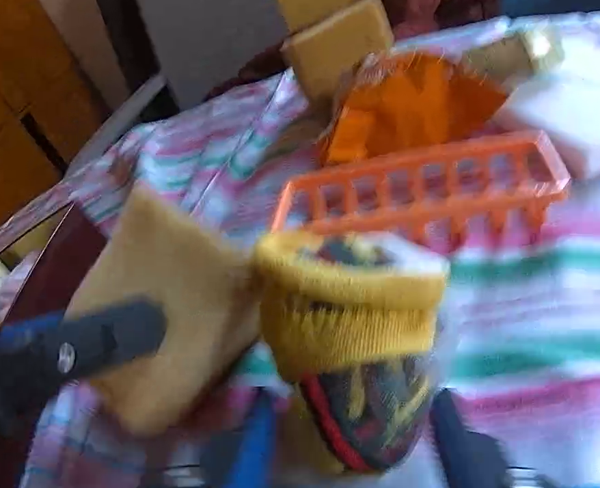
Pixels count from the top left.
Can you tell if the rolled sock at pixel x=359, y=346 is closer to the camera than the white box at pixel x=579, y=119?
yes
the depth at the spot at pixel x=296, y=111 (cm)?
Close to 35.8 cm.
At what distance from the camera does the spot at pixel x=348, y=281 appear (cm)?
10.3 cm or so.
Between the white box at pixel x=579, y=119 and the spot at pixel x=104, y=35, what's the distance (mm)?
They're about 1540 mm apart.
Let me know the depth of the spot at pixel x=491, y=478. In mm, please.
About 70 mm.
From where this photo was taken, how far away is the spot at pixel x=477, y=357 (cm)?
Around 13.6 cm.
